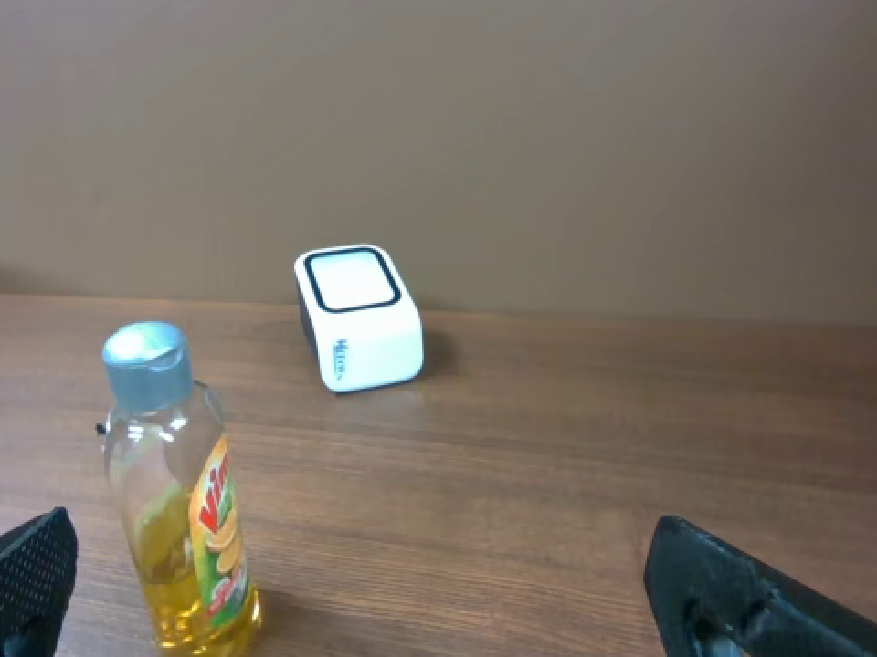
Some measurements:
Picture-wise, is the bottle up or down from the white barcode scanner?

down

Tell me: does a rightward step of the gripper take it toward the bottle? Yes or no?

no

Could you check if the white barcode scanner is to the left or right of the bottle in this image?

right

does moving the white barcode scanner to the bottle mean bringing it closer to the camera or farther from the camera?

closer

